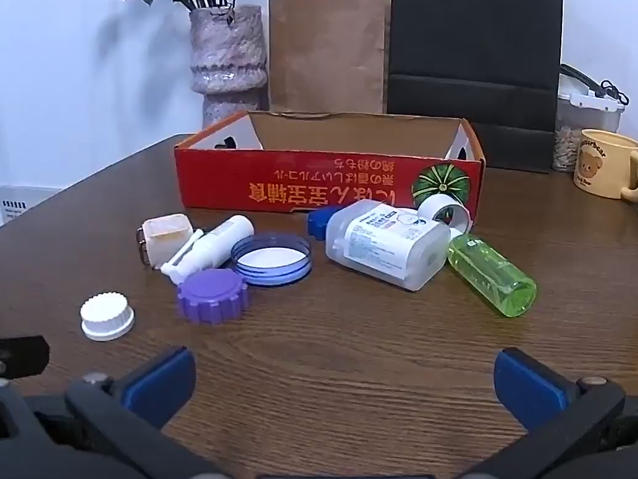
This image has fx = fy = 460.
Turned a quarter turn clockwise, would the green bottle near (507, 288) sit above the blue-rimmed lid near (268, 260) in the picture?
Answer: No.
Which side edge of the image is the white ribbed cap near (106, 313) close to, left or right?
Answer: Left.
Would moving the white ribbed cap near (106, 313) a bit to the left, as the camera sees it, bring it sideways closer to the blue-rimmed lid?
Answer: No.
